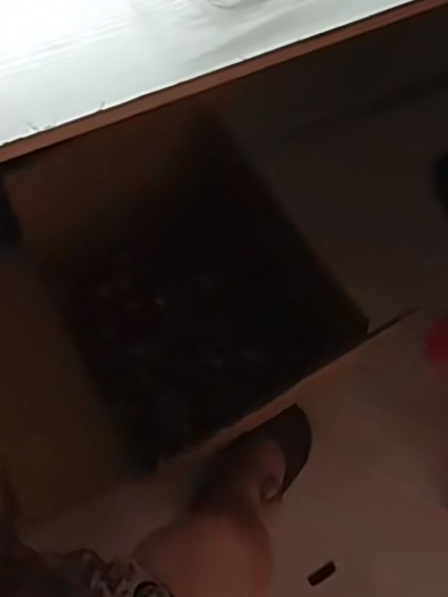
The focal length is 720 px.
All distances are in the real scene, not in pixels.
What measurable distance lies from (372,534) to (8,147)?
1.07 m

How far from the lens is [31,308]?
0.92 m

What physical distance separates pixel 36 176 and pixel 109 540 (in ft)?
1.50

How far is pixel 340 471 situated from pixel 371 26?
3.234ft

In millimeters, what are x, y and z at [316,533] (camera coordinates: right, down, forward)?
(156, 407, 1339)

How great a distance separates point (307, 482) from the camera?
4.405ft

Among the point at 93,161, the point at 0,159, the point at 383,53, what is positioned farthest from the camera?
the point at 383,53

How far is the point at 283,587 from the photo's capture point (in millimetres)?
1335

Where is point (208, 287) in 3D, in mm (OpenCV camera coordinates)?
(-23, -17, 956)

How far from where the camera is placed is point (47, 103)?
408 millimetres

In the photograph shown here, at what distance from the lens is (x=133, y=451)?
37.83 inches

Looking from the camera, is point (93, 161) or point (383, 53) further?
point (383, 53)

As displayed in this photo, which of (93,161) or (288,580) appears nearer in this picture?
(93,161)

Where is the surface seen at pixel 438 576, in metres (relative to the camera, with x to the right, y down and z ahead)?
(0.330, 0.432, 1.231)

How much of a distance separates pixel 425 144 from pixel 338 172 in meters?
0.16

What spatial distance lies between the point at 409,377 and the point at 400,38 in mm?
569

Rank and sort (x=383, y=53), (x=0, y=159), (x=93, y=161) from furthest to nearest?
(x=383, y=53) → (x=93, y=161) → (x=0, y=159)

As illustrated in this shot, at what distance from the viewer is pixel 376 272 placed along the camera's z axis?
4.420 ft

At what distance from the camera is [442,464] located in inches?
47.42

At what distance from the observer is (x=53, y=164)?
894 mm

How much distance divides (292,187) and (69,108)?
3.290 ft

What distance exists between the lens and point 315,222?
1.38 meters
